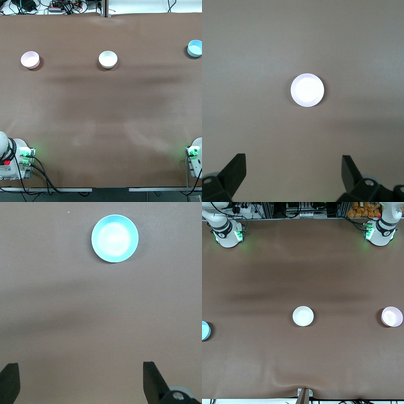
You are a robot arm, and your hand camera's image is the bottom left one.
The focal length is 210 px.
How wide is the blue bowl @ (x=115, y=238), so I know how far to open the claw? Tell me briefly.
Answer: The blue bowl @ (x=115, y=238): about 0.126 m.
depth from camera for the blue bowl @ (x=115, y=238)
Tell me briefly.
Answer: Somewhere near 0.574 m.
